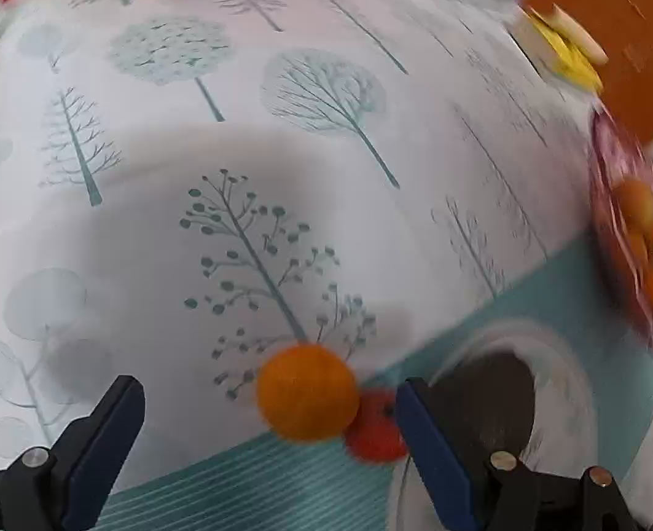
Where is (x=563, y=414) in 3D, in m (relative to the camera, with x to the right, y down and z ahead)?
(0.176, 0.102, 0.218)

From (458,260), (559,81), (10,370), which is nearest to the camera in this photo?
(10,370)

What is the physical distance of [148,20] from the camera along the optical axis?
0.22 metres

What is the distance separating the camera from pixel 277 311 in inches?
6.82

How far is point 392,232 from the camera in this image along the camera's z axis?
0.21m

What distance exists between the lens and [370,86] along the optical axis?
10.18 inches

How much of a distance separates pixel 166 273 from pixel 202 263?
18 millimetres

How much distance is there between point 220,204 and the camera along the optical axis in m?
0.18

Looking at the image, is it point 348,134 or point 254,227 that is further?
point 348,134

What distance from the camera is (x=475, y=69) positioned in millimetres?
333

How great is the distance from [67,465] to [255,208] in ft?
0.49

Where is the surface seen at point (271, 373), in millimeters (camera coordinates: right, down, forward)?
(-19, 39, 133)

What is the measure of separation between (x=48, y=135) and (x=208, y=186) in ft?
0.34

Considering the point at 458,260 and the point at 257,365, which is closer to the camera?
the point at 257,365

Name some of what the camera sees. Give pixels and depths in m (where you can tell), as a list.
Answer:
- red fruit (375, 434): 0.140 m
- white tablecloth (157, 161): 0.179 m
- avocado (488, 401)

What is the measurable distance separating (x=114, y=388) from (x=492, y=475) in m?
0.10

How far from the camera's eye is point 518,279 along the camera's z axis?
240 mm

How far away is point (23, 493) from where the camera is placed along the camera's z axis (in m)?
0.05
